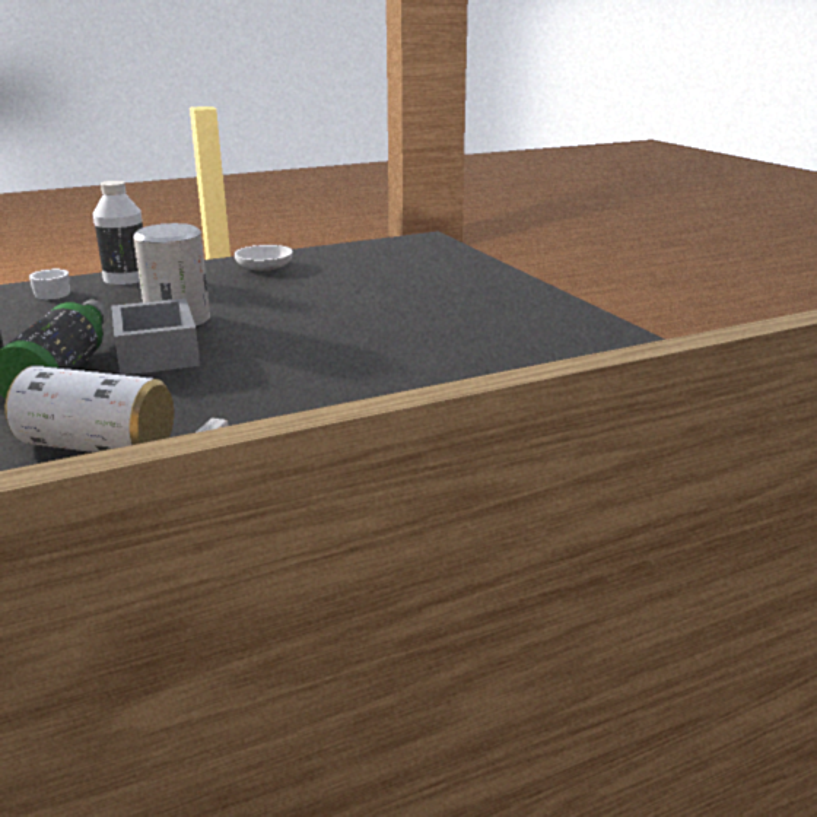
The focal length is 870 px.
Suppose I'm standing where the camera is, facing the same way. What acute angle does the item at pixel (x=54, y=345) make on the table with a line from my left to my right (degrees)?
~87 deg.
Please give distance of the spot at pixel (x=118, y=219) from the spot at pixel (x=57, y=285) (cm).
~12 centimetres.
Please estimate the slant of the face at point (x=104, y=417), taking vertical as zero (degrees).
~22 deg.
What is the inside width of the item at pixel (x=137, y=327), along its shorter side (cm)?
~6 centimetres.
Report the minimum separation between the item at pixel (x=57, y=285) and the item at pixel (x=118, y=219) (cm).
~5 centimetres.
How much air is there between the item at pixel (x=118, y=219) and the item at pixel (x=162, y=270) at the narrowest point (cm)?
~15 centimetres.
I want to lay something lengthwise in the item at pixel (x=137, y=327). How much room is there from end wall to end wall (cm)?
~8 centimetres.
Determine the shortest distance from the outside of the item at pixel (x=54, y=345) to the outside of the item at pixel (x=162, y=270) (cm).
~5 centimetres.
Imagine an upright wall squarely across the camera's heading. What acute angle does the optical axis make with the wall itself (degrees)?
~65 deg.
